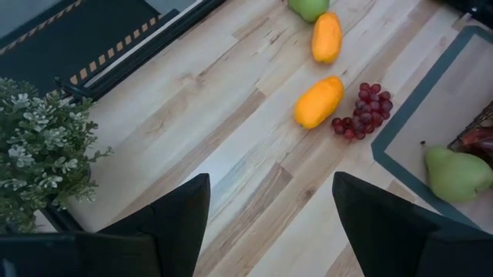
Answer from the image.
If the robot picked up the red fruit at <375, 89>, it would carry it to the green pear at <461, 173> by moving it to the right in the frame.
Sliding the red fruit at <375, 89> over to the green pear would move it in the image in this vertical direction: down.
